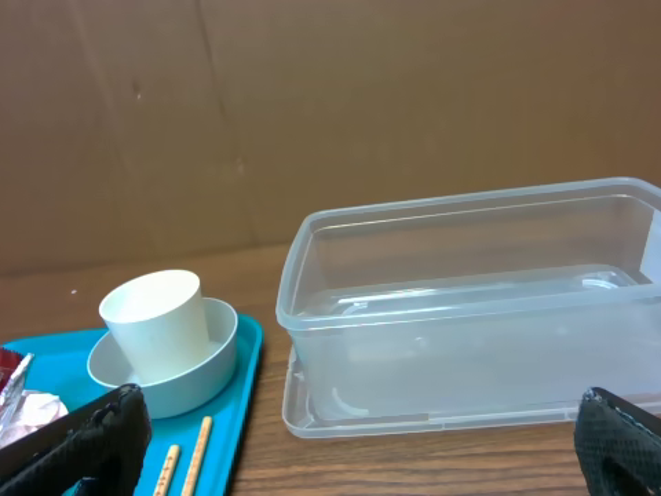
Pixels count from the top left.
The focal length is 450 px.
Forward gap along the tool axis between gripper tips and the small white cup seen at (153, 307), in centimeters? 21.6 cm
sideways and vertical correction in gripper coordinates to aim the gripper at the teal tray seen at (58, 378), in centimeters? left 28.8 cm; down 21.8 cm
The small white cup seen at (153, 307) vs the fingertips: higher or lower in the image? higher
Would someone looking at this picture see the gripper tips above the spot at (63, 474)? yes
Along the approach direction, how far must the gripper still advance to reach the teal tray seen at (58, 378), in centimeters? 25.7 cm
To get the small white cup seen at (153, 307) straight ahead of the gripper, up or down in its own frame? down
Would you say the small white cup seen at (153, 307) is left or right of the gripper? left
